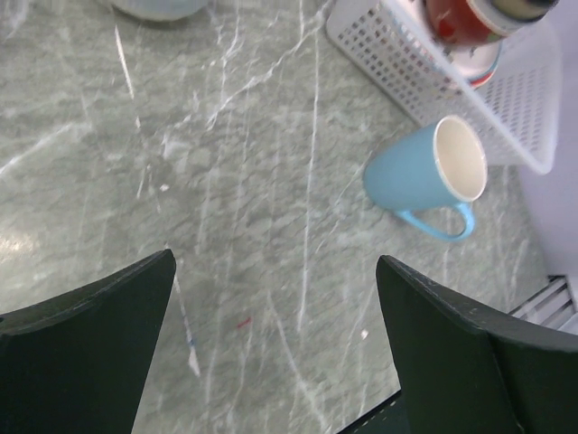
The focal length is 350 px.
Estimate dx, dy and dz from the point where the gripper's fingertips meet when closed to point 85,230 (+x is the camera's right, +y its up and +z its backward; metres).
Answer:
(-0.139, 0.010, -0.101)

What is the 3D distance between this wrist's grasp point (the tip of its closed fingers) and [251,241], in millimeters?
170

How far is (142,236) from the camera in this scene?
0.886ft

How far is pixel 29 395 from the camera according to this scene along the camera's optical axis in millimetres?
68

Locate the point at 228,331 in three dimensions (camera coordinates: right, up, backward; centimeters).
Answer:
(-5.0, -9.3, -29.2)

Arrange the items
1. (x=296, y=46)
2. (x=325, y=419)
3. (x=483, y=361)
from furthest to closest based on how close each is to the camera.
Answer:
1. (x=296, y=46)
2. (x=325, y=419)
3. (x=483, y=361)

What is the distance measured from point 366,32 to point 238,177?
20.7 centimetres

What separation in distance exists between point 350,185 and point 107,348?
32.7cm

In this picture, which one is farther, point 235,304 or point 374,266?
point 374,266

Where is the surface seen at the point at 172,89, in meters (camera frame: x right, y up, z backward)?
(-0.099, 0.112, -0.302)

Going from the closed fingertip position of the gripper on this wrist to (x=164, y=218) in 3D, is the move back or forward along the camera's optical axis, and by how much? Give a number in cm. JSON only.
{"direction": "forward", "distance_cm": 13.2}

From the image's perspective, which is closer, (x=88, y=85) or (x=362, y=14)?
(x=88, y=85)

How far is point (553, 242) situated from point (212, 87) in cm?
63.1

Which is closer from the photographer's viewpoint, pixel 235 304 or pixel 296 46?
pixel 235 304

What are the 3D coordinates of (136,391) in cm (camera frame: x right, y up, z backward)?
(-5.0, -5.7, -11.5)

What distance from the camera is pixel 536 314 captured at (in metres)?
0.550

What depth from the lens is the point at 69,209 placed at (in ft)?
0.813

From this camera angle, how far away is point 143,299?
11.9 centimetres

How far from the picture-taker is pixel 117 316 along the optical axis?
102mm

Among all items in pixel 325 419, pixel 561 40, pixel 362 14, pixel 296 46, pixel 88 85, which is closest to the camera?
pixel 88 85

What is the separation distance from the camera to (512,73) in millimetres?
543

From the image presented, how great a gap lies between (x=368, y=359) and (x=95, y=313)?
1.076 feet

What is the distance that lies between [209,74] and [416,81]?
22.8cm

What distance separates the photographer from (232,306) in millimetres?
298

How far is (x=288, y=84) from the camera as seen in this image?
370mm

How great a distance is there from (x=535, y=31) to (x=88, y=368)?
2.192 ft

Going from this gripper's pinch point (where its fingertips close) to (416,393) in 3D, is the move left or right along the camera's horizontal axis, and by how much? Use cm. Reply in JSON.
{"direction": "right", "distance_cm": 4.3}
